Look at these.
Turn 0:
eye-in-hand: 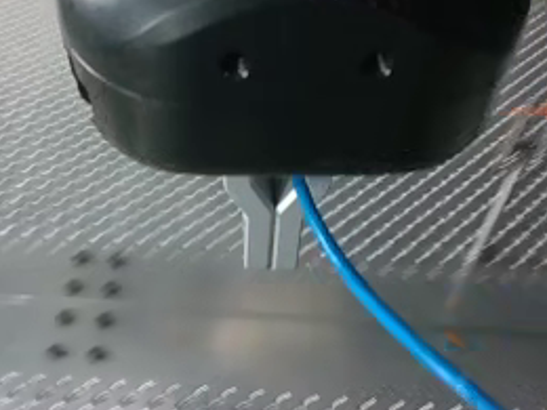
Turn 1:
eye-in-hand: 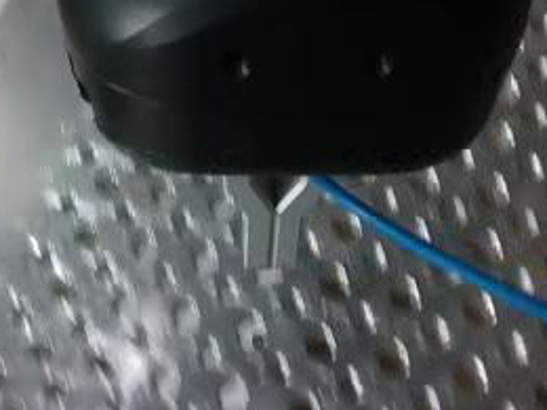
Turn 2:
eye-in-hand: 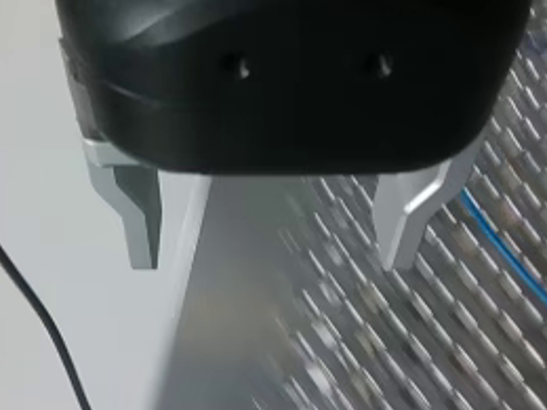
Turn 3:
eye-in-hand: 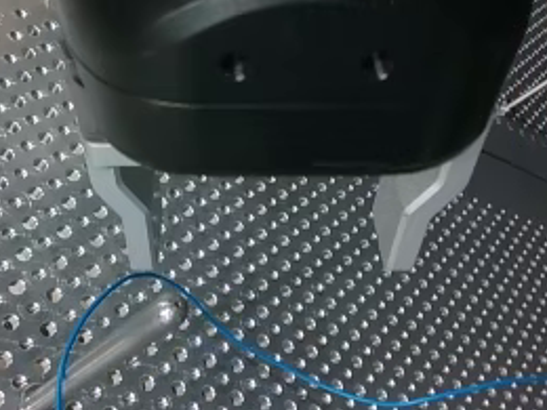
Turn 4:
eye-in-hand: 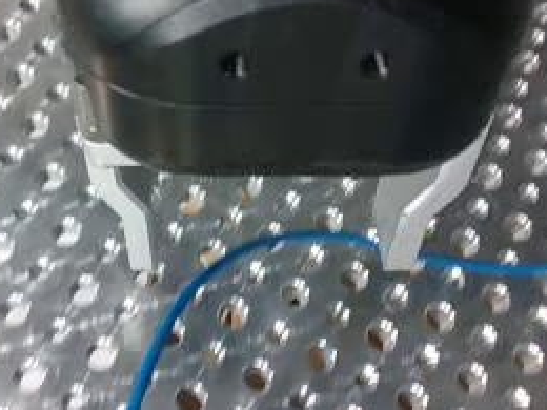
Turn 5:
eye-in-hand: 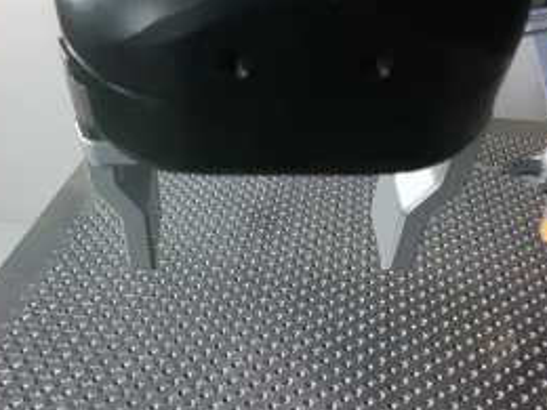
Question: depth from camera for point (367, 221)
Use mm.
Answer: 780

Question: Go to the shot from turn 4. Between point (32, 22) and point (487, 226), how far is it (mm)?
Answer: 171

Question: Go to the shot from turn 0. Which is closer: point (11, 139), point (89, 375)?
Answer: point (89, 375)

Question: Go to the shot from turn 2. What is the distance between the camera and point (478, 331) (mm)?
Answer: 306

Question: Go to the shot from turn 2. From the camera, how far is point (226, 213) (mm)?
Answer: 327

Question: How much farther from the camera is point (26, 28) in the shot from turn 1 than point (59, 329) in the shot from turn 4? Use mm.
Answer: 83

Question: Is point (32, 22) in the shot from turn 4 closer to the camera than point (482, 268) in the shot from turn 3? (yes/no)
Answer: yes

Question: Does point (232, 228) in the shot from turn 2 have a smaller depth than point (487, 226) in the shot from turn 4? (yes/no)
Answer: no

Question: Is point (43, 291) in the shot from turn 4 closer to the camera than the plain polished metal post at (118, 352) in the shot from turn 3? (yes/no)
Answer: yes

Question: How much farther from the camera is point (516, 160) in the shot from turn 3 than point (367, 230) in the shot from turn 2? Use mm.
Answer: 397

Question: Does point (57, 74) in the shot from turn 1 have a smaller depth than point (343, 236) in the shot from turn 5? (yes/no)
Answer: yes

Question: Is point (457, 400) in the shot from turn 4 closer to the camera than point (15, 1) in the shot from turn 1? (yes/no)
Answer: yes

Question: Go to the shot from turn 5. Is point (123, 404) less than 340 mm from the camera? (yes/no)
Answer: no

